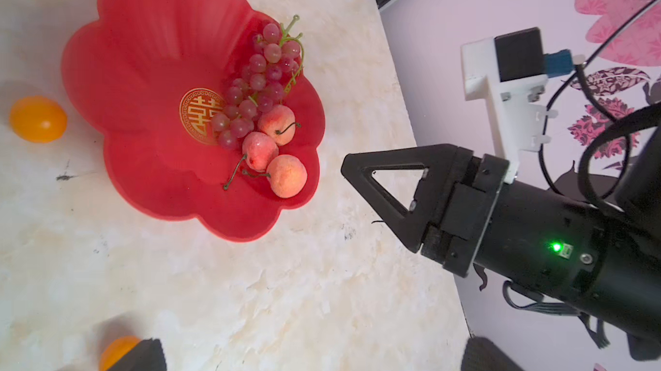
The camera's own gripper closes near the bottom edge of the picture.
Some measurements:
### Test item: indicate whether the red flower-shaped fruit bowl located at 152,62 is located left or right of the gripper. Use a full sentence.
To center on the red flower-shaped fruit bowl located at 152,62, the arm must translate left.

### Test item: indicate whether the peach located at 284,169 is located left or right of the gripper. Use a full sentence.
To center on the peach located at 284,169, the arm must translate left.

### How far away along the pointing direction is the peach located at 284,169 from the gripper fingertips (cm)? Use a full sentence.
Only counting the approach direction, the peach located at 284,169 is forward of the fingertip plane by 23.2cm.

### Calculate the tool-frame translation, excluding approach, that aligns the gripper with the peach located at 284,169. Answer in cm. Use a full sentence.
In the gripper frame, pointing the fingers straight at the peach located at 284,169 calls for a shift of 2.2cm left and 5.3cm down.

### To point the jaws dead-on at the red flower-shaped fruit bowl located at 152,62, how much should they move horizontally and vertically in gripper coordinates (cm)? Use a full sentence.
To line the gripper up with the red flower-shaped fruit bowl located at 152,62 in its own frame, it should move 15.0cm left and 3.8cm up.

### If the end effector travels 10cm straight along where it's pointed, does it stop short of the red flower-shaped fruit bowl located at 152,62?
yes

